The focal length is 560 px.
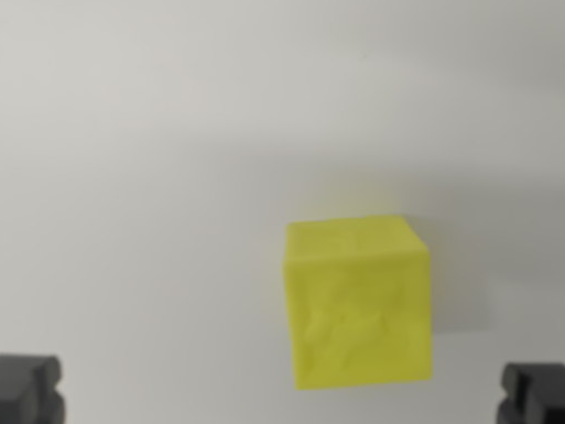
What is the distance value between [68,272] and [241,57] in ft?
0.418

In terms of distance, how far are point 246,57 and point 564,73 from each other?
0.439 feet

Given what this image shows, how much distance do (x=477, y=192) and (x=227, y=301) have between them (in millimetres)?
125

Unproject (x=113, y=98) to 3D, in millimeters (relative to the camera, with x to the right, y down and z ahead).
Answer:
(-73, -49, 243)

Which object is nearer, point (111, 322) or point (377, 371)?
point (377, 371)

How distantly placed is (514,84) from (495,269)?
8.3cm

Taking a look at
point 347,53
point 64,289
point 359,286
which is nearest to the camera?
point 359,286

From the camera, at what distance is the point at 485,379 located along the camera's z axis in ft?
0.890

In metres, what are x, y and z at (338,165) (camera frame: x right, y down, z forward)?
(0.025, -0.021, 0.248)

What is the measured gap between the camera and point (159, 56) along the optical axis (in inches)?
9.39

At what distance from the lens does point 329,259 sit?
0.684 feet

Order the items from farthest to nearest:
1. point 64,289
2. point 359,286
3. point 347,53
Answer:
point 64,289 > point 347,53 > point 359,286

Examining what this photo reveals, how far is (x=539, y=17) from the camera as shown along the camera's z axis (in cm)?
23.2

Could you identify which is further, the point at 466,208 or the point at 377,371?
the point at 466,208

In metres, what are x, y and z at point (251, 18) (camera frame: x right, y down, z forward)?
(-0.013, -0.080, 0.234)

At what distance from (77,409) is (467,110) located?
234 mm

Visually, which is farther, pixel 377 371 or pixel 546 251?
pixel 546 251

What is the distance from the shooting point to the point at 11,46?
239 millimetres

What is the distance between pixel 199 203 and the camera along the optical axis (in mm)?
253

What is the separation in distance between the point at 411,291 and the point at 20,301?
0.182 metres

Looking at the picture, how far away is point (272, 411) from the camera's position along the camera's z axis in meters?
0.278

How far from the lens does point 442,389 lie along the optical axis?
0.273 m

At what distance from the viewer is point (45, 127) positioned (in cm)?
24.7
